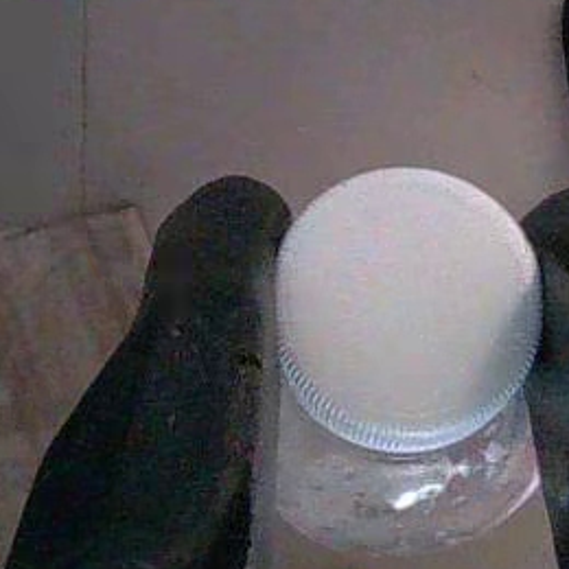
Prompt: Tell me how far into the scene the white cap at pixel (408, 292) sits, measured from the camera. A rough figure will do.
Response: Depth: 3 inches.

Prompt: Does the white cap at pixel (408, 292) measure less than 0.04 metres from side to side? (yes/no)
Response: yes

